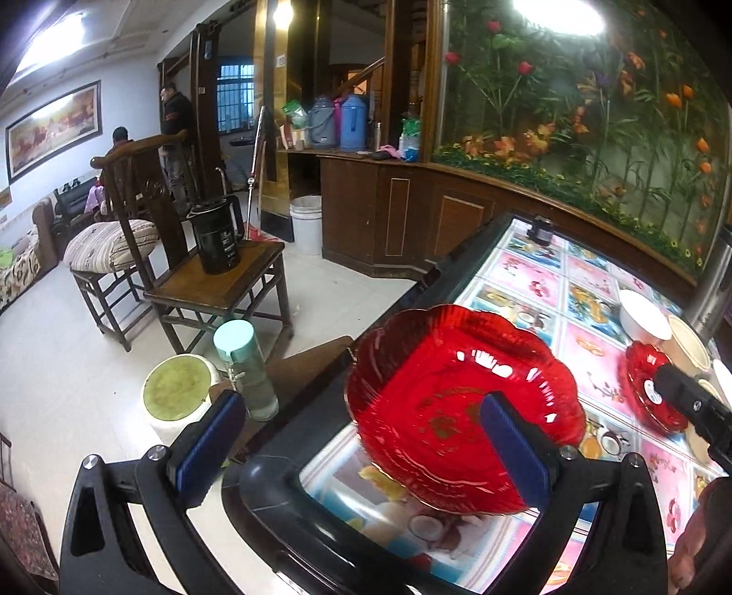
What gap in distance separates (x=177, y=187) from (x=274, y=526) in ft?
10.922

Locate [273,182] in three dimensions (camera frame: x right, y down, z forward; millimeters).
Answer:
(-673, -969, 1909)

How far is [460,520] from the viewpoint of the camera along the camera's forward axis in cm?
15.1

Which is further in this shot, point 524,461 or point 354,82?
point 354,82

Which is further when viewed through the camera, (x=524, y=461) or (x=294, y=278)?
(x=294, y=278)

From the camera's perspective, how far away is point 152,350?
116.9cm

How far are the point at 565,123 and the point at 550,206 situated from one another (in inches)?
17.23

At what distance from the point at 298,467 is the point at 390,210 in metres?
1.485

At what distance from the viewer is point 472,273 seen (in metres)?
0.418

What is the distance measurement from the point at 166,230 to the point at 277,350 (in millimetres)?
710

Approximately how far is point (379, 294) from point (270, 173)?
1.266 meters

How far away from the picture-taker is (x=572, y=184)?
98.2 centimetres

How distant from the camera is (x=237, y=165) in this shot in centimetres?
329.3

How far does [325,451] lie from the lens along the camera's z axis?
0.198 metres

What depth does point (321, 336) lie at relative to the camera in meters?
1.341

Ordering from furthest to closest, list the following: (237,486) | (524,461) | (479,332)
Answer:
(479,332), (237,486), (524,461)

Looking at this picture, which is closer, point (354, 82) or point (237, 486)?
point (237, 486)

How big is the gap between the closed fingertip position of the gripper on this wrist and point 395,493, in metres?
0.107

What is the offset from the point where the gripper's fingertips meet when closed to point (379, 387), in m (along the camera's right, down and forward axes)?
(0.016, 0.034, 0.115)

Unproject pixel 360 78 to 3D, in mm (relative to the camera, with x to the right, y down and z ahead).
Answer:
(-12, -1525, 1390)

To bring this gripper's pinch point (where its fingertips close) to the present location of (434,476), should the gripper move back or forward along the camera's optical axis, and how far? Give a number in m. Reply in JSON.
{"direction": "forward", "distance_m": 0.046}

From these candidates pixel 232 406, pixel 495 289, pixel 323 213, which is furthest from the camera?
pixel 323 213

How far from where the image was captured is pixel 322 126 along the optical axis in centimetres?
143.6

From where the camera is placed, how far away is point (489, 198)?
1.228 m

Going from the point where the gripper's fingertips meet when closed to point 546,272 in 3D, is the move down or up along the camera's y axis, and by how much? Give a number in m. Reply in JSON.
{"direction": "up", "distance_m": 0.105}

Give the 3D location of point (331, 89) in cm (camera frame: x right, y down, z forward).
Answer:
(-23.5, -164.2, 161.7)

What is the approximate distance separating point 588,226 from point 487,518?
54.26 inches
